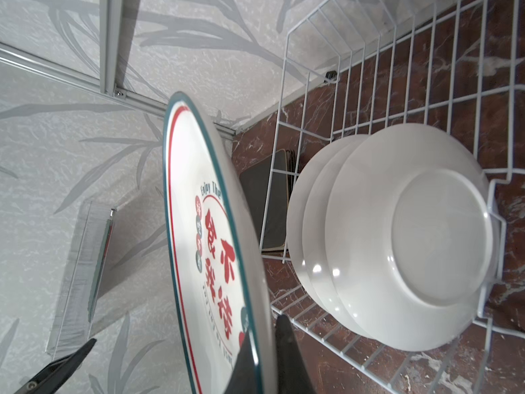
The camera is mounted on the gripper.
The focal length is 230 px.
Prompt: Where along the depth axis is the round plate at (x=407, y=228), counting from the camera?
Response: The depth is 18.4 cm.

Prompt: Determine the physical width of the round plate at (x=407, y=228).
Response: Close to 15.6 cm.

